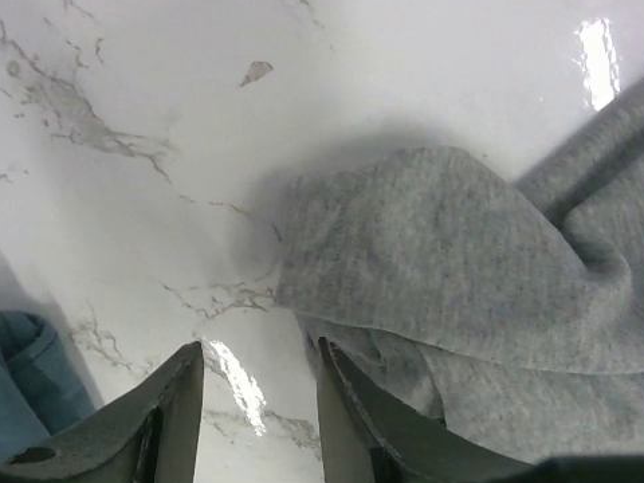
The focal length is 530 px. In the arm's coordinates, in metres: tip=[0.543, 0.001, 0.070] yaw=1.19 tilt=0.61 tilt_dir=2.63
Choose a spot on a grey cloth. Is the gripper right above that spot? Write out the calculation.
Grey cloth: at (515, 309)
Going straight down, the gripper lands at: (246, 298)
Offset right in the picture ~ 0.079 m
Offset up in the picture ~ 0.009 m, ignoring height (the point only appears below the landing spot because of the viewpoint)
Picture right, in the arm's axes = (cos(yaw), sin(yaw)) = (cos(1.19), sin(1.19)) = (0.372, 0.928)
Picture up, in the arm's axes = (-sin(yaw), cos(yaw)) = (-0.928, 0.372)
Move = offset right * picture right + offset up * picture up = 0.079 * (0.372, 0.928) + 0.009 * (-0.928, 0.372) = (0.021, 0.077) m
New position = tip + move = (0.543, 0.001) + (0.021, 0.077) = (0.564, 0.078) m
Length of the move = sqrt(0.021**2 + 0.077**2) = 0.080 m
Lined up (within 0.02 m)? 0.080 >= 0.02, so no
